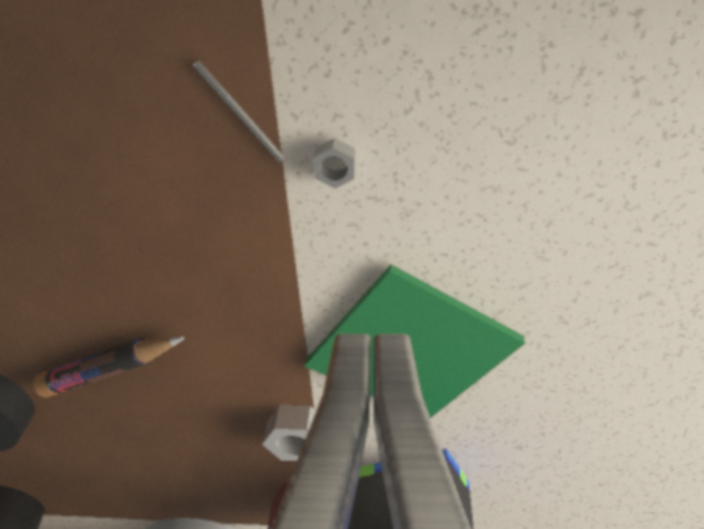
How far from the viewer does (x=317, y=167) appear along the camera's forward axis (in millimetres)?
223

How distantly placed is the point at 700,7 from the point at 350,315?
0.182 meters

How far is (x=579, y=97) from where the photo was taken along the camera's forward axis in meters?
0.207

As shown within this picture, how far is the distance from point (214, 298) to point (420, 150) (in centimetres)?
12.8

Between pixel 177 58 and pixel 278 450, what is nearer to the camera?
pixel 177 58

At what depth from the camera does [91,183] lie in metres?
0.244

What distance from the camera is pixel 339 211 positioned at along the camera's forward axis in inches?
9.67

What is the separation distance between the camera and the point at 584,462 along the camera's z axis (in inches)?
13.93

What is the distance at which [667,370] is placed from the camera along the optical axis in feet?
0.969

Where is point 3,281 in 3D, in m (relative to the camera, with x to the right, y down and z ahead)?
(-0.175, 0.009, 0.285)

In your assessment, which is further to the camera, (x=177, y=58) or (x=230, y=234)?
(x=230, y=234)

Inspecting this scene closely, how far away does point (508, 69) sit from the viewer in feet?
0.663

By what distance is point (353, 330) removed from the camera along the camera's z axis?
28.2 centimetres

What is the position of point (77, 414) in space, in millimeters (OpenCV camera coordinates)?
(-172, 94, 355)

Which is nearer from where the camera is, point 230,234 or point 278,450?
point 230,234

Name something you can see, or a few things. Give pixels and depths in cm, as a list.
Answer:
- nut [330,173]: 23.0 cm
- tile [434,331]: 27.9 cm
- marker [102,365]: 30.2 cm

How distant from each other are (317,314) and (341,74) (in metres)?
0.124
